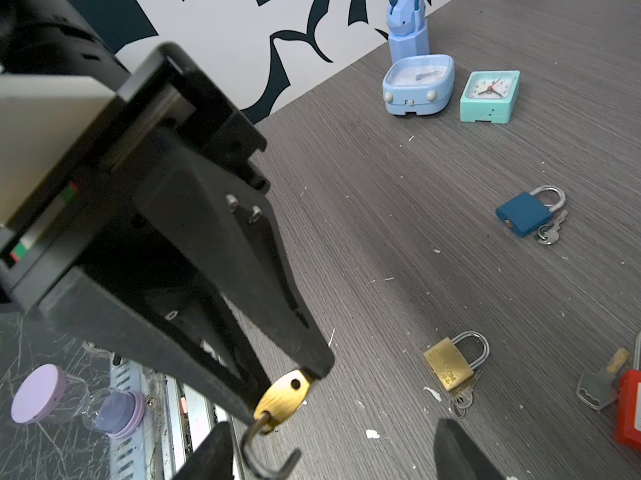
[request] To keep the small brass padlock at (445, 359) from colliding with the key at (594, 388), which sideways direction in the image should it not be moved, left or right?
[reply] Right
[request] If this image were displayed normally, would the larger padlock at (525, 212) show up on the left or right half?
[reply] Right
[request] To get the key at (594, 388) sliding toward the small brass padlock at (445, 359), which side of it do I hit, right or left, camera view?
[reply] Right
